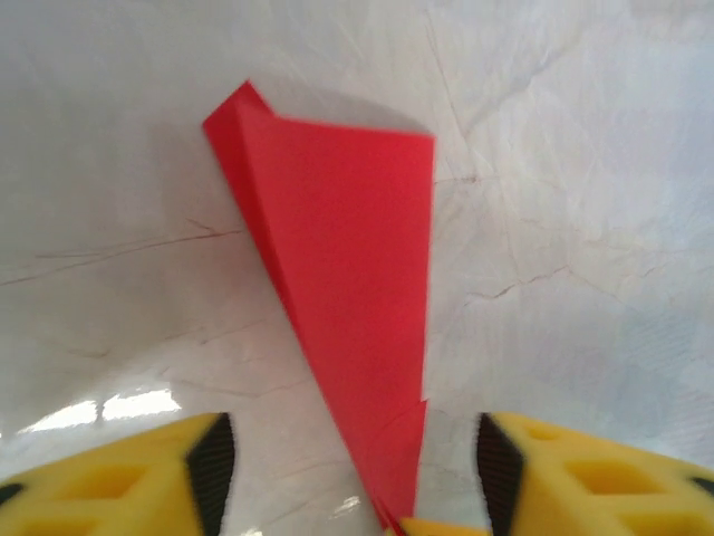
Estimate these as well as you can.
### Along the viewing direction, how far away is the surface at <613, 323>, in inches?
9.9

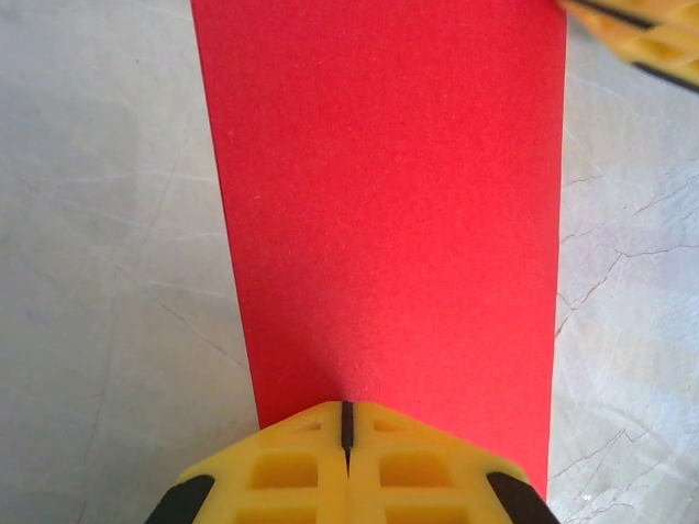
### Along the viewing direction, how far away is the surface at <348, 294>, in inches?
3.6

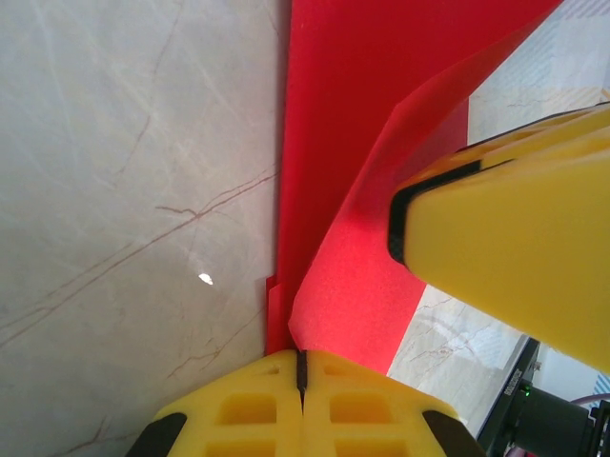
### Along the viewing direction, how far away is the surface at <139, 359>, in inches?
2.5

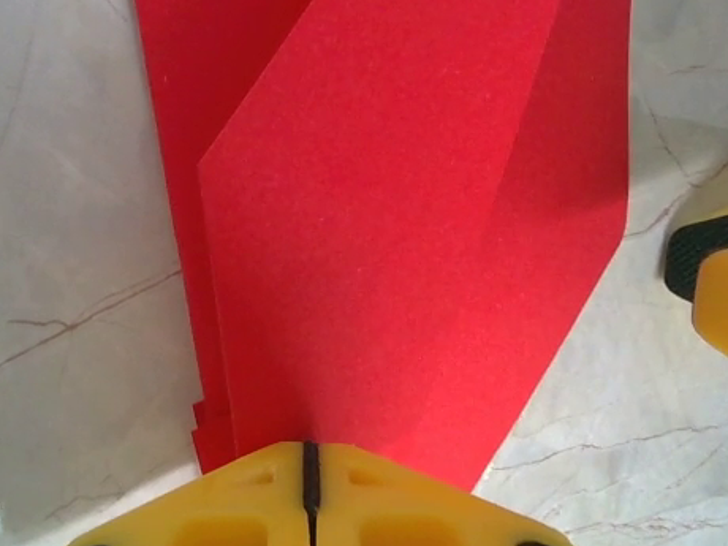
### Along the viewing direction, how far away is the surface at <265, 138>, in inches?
3.1

